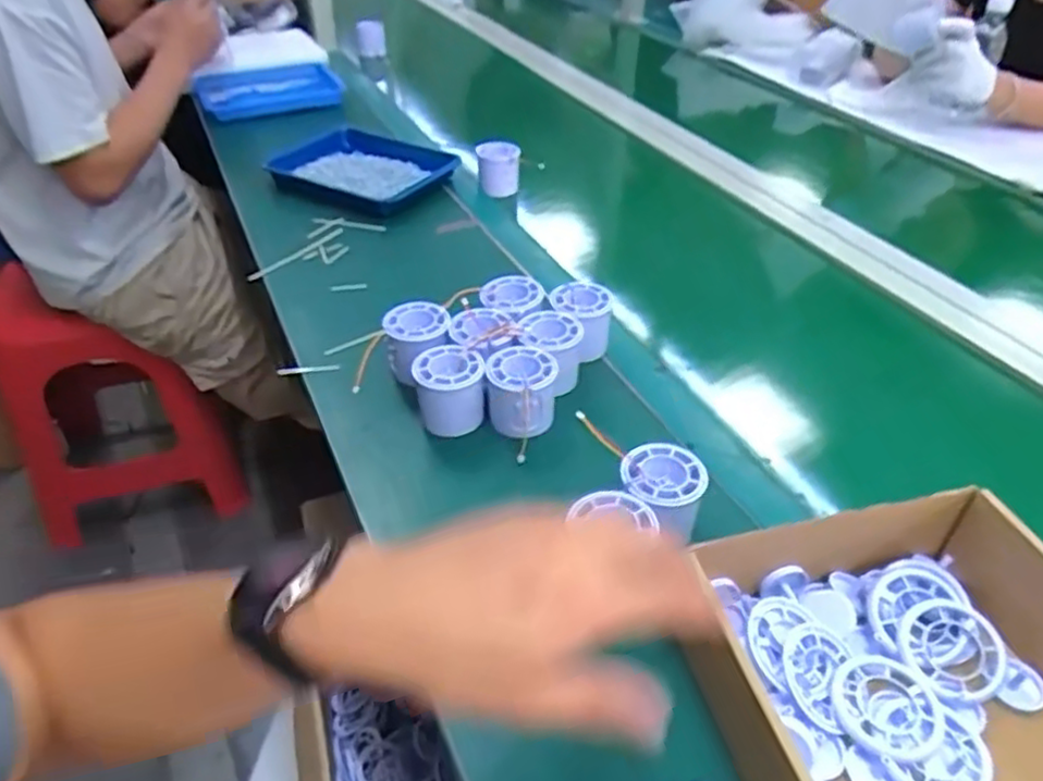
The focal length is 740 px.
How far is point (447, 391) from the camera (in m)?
0.567
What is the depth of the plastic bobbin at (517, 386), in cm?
58.8
